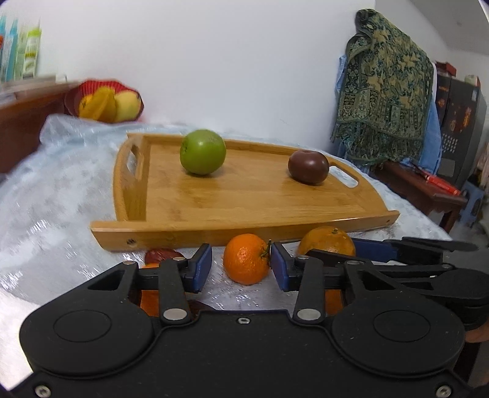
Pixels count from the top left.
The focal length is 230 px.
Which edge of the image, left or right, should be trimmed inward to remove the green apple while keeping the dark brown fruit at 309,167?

left

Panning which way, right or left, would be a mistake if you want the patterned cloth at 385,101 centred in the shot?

left

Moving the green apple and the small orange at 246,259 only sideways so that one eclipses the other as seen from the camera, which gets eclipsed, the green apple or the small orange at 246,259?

the green apple

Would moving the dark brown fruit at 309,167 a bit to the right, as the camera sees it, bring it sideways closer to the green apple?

no

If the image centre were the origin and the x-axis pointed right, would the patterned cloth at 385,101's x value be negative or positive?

positive

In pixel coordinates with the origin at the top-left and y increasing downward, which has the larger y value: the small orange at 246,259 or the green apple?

the small orange

